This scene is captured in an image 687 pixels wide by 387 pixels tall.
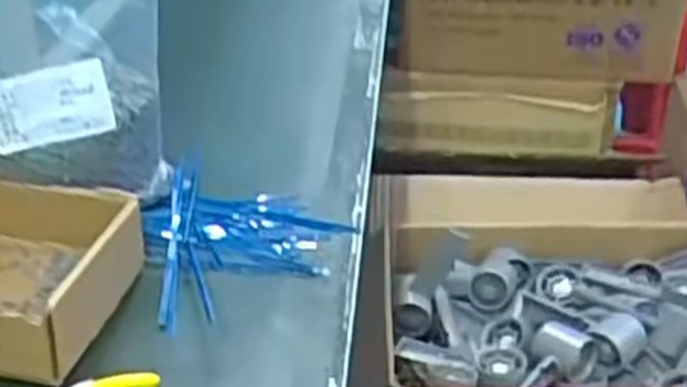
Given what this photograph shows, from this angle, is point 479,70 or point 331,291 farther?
point 479,70

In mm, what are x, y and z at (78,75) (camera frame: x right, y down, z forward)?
(-177, -79, 654)

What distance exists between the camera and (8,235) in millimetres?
694

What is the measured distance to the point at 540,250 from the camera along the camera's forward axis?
1454 mm

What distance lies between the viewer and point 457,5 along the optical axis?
5.981 feet

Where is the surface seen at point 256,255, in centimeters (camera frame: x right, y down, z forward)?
(-6.1, 4.3, 69.2)

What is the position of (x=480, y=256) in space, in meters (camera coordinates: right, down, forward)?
(0.199, 0.092, 1.454)

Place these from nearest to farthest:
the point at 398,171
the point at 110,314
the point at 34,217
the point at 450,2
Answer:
the point at 110,314 → the point at 34,217 → the point at 398,171 → the point at 450,2

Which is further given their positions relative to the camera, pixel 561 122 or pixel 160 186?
pixel 561 122

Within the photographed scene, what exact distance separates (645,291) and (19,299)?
0.908 meters

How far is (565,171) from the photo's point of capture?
1.697 meters

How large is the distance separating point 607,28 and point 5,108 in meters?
1.398

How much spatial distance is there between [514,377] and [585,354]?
9.0cm

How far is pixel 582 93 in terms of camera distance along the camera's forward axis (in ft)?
6.108

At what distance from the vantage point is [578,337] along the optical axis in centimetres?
118.8

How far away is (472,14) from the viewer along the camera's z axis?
5.968ft

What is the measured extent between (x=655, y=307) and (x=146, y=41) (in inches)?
32.35

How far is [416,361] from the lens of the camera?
4.011 feet

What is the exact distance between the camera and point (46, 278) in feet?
2.155

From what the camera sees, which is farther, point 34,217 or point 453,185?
point 453,185

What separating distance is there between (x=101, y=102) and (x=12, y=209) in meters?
0.101

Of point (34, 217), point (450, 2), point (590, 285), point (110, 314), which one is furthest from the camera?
point (450, 2)

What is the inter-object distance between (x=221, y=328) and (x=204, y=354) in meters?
0.026
